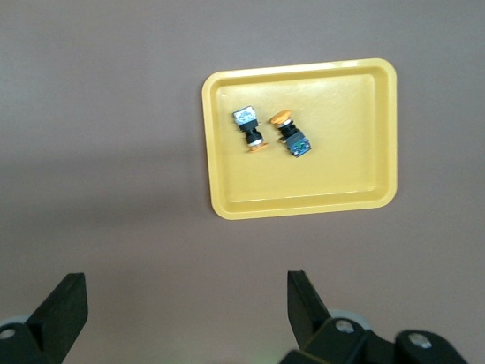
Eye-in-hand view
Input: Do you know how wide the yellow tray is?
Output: 335 mm.
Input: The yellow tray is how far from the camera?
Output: 613 mm.
